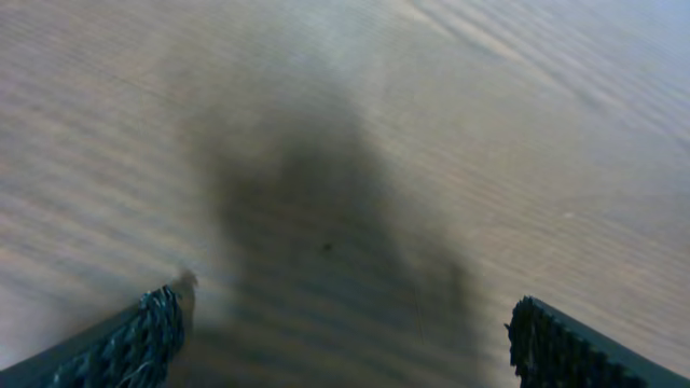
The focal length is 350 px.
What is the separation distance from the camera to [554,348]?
7.9 centimetres

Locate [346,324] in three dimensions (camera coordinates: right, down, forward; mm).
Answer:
(0, 46, 124)

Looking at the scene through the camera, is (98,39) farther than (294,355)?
Yes

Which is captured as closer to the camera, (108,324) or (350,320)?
(108,324)

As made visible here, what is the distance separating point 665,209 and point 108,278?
27.9 cm

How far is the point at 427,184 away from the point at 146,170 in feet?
0.372

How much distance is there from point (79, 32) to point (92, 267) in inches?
3.72

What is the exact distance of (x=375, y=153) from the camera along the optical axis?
15.6cm

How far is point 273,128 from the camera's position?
14.6 cm

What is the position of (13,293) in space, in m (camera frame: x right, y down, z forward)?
(-0.096, 0.029, 0.100)

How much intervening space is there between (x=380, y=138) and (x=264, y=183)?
0.057 meters

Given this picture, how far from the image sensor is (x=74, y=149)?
4.70 inches

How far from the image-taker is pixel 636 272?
177mm

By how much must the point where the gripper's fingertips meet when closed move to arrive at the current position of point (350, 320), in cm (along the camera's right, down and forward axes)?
(0.2, 1.2, 3.0)

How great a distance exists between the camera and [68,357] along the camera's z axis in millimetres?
63

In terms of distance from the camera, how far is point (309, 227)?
0.439 feet

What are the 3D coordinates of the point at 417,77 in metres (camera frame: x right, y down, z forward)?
(0.037, -0.061, 0.183)

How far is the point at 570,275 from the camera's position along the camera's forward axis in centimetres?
16.3

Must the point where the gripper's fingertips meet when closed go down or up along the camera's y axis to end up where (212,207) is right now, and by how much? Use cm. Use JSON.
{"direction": "up", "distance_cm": 2.9}

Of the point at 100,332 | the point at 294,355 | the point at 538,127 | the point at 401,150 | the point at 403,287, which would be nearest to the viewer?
the point at 100,332

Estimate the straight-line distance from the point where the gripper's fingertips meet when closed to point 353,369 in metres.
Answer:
0.036

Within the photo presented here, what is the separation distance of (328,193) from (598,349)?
9.8cm

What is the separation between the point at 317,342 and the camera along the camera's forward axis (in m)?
0.119

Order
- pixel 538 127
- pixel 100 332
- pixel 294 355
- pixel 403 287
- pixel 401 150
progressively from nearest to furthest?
pixel 100 332, pixel 294 355, pixel 403 287, pixel 401 150, pixel 538 127

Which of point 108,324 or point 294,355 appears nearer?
point 108,324

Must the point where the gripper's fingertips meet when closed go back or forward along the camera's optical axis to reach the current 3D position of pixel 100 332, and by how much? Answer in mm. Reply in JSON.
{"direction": "back", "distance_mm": 23}
